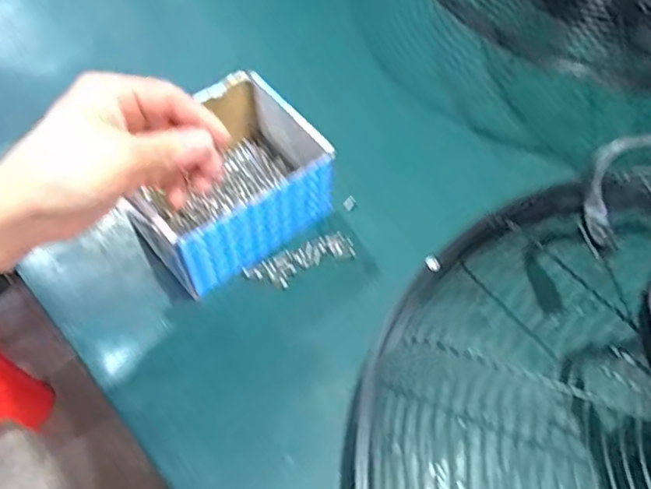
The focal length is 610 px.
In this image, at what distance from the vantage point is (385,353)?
417 millimetres

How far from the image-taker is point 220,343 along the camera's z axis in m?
0.425

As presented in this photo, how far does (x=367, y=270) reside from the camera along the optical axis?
1.489ft

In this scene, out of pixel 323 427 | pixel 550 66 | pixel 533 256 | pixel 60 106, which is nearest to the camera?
pixel 60 106

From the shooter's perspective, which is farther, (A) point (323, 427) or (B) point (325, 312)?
(B) point (325, 312)

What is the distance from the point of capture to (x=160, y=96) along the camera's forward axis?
0.357 m

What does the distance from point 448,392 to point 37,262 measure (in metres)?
0.304

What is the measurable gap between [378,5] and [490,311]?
401mm

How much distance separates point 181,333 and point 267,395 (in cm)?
7.9

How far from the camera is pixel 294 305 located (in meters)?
0.439

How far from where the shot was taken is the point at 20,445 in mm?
1092

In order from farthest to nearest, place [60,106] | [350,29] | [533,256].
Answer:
1. [350,29]
2. [533,256]
3. [60,106]

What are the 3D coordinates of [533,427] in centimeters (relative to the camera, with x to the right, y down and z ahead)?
(13.4, 11.8, 39.5)

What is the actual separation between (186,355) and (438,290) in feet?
0.597

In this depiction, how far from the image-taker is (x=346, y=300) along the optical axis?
1.447ft

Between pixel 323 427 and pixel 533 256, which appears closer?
pixel 323 427

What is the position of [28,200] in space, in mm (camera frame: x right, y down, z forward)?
(-156, -23, 322)

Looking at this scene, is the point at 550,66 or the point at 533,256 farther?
the point at 550,66

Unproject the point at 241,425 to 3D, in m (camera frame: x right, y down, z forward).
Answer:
(-0.054, 0.116, 0.392)

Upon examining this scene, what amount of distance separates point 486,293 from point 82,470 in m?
0.896

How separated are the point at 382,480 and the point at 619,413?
15.8cm

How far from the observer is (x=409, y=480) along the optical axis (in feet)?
1.234

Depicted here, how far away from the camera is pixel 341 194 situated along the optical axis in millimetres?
710
